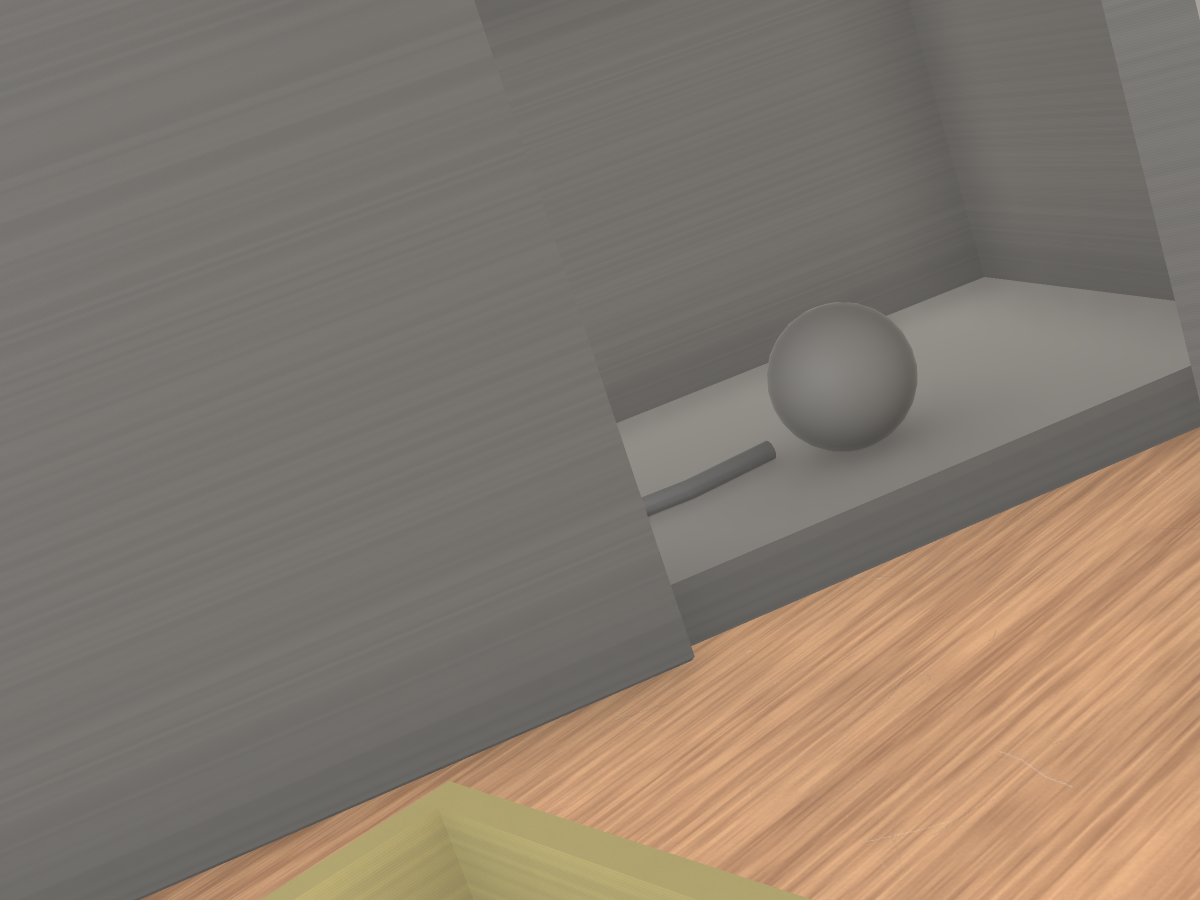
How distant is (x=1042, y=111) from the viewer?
1.867ft

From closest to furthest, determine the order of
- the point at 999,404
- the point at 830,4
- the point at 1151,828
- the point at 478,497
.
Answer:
the point at 1151,828 → the point at 478,497 → the point at 999,404 → the point at 830,4

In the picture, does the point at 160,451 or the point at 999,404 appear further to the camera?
the point at 999,404

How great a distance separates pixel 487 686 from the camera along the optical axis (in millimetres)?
414

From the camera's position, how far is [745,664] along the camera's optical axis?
0.421 m

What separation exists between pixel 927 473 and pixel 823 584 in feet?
0.135

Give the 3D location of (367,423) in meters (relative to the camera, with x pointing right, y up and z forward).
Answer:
(-0.053, 0.006, 0.396)

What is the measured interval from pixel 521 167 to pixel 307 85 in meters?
0.052

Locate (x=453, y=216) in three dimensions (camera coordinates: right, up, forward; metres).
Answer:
(-0.034, 0.053, 0.394)

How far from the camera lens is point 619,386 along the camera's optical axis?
0.619 meters

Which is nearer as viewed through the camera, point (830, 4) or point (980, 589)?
point (980, 589)

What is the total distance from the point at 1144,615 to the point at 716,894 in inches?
6.32

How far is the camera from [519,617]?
41.3cm

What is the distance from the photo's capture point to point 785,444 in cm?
52.6

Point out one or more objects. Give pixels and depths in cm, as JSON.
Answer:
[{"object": "ball", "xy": [842, 376], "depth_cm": 47.3}]

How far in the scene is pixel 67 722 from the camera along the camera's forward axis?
38.7cm

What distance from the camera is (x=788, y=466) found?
503 millimetres

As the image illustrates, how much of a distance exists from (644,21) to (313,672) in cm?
29.5
